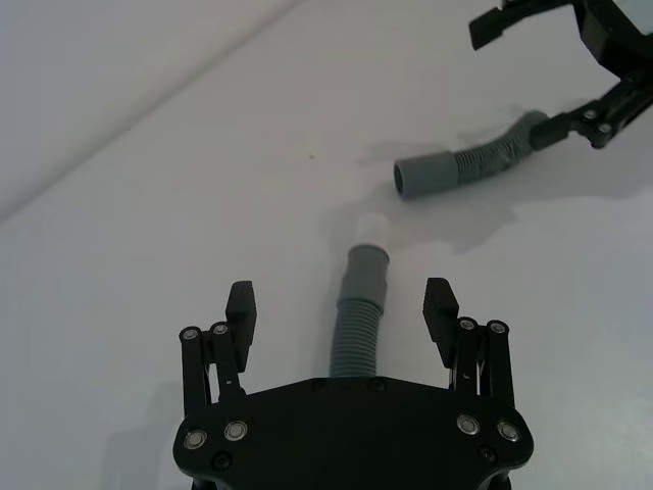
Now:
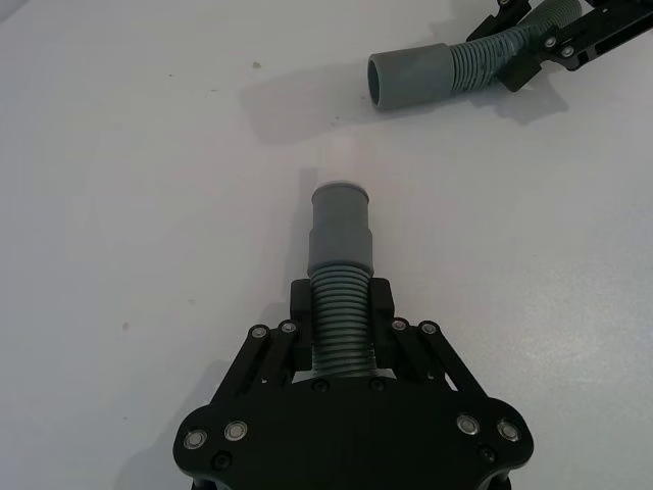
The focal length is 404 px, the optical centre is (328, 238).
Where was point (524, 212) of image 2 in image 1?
[526, 306]
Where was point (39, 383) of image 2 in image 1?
[141, 399]
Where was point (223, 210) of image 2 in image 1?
[290, 285]
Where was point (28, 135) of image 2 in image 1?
[159, 219]
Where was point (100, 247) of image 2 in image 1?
[197, 304]
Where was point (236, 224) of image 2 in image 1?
[298, 296]
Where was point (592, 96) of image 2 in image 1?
[591, 218]
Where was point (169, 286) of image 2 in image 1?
hidden
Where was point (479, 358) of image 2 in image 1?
hidden
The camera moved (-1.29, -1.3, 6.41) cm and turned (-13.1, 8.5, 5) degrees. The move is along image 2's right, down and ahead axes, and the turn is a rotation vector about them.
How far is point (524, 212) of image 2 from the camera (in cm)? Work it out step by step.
Match in image 1: (526, 306)
Lens distortion: small
Corrected for the turn = (526, 306) rotated by (13.1, -8.5, -5) degrees = (456, 198)
Disparity in x = 456 - 524 = -68 px
Pixels from centre = 456 - 328 = 128 px
Depth = (focal length * move right - pixels from centre * move ahead) / disparity = (404 * (-1.29) - 128 * 6.41) / (-68) = (-521.16 - 820.48) / (-68) = -1341.64 / (-68) = 19.7 cm
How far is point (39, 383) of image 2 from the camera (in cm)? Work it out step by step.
Match in image 1: (141, 399)
Lens distortion: small
Corrected for the turn = (141, 399) rotated by (13.1, -8.5, -5) degrees = (90, 326)
Disparity in y = 326 - 383 = -57 px
Pixels from centre = 326 - 238 = 88 px
Depth = (focal length * move down - pixels from centre * move ahead) / disparity = (404 * (-1.3) - 88 * 6.41) / (-57) = (-525.2 - 564.08) / (-57) = -1089.28 / (-57) = 19.1 cm
